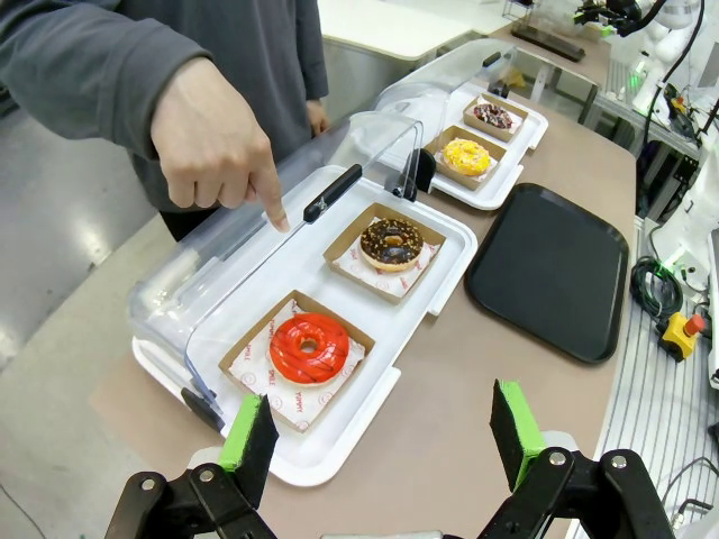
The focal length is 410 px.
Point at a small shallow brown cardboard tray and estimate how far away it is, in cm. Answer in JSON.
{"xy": [375, 210], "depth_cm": 63.8}
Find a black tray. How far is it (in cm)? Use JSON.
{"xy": [547, 270], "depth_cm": 62.5}
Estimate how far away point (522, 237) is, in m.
0.67
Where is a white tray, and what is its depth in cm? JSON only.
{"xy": [310, 457], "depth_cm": 41.9}
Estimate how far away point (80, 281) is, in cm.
157.4
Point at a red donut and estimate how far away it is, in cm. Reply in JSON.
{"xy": [310, 345], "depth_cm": 48.9}
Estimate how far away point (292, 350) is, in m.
0.46
